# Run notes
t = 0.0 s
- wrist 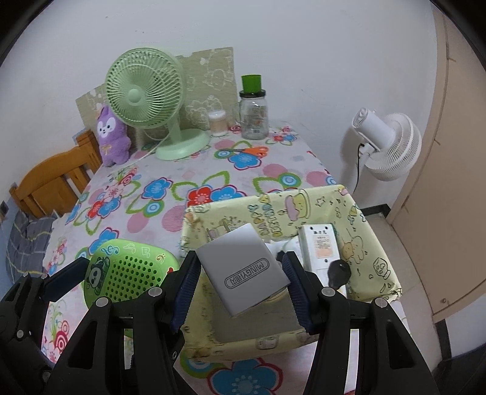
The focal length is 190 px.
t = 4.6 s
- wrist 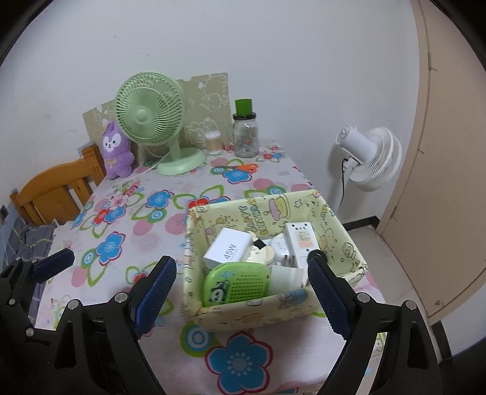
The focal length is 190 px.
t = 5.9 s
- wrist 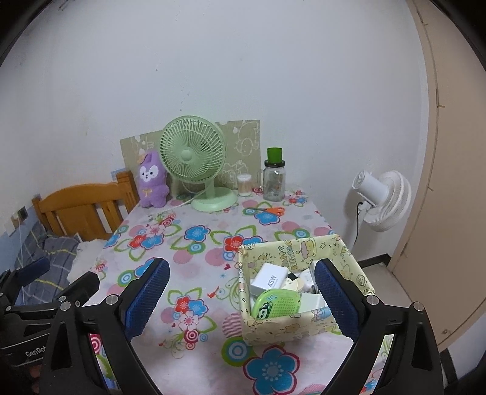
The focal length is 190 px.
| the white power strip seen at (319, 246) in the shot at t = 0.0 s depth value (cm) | 21.3 |
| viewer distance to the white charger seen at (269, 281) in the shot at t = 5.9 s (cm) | 28.1 |
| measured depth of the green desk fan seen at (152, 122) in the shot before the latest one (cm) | 39.9 |
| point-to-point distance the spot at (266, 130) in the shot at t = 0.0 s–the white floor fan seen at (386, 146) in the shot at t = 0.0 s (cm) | 44.5 |
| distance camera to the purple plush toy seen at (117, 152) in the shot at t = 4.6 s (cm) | 53.3 |
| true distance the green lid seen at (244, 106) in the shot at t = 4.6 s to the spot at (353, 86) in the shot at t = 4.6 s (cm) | 54.0 |
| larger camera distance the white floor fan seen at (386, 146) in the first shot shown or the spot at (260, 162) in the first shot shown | white floor fan seen at (386, 146) in the first shot shown |
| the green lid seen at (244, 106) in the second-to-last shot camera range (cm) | 49.4 |
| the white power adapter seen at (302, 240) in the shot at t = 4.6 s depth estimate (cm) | 26.6 |
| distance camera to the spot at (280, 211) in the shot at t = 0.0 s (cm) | 22.2 |
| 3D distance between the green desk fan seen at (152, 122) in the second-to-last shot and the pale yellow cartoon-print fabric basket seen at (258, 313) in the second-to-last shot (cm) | 46.8 |
